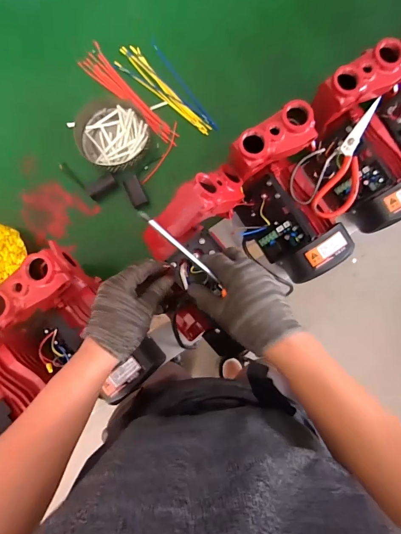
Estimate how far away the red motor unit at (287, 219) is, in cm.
54.0
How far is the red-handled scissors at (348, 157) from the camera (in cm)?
52.6
